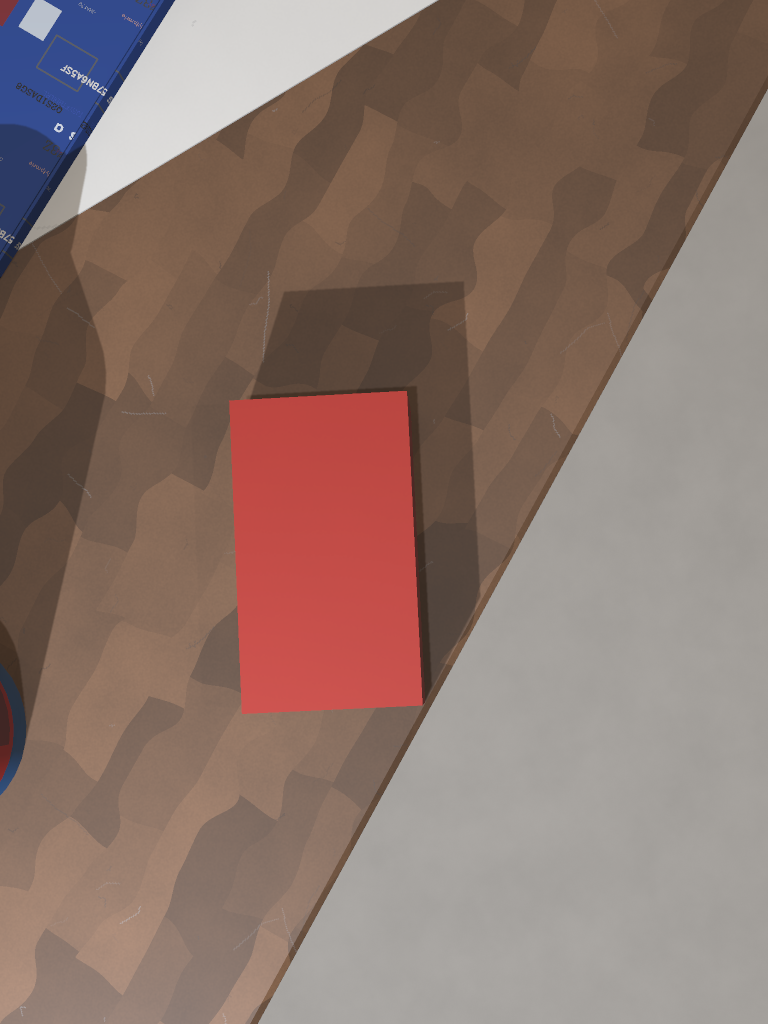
Any idea how far the block at pixel (x=326, y=553) is from the surface at (x=414, y=350)?
About 3.1 inches.
How far from the camera would you say the block at pixel (x=326, y=553) is?
Roughly 19.0 inches from the viewpoint.
How much distance separates the camera from the surface at (x=52, y=97)?
About 20.6 inches from the camera.
Compute the depth of the surface at (x=337, y=906) in camera coordinates.
The depth is 55.8 inches.
Which lies at the greater depth: the surface at (x=435, y=711) or the surface at (x=218, y=516)?
The surface at (x=435, y=711) is further away.
How do the surface at (x=736, y=150) and the surface at (x=92, y=17) compare, which is closer to the camera?
Should be the surface at (x=92, y=17).
What distance is the surface at (x=414, y=350) from the camera at?
Estimated at 20.6 inches.
